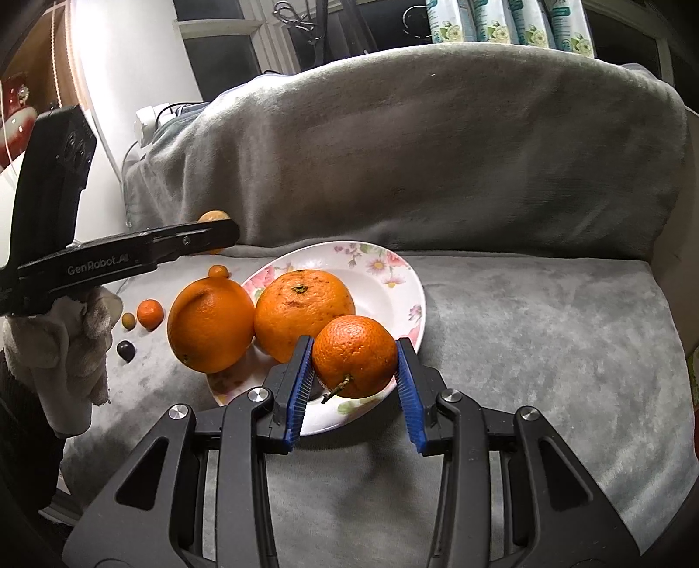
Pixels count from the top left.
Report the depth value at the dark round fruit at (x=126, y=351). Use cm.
24.6 cm

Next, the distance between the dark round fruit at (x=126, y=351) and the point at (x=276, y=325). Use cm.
26.6 cm

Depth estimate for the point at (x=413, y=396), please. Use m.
0.079 m

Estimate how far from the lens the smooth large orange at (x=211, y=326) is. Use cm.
14.9 cm

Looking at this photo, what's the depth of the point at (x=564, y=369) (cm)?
13.1 cm

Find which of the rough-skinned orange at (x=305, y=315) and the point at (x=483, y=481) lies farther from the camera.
the rough-skinned orange at (x=305, y=315)

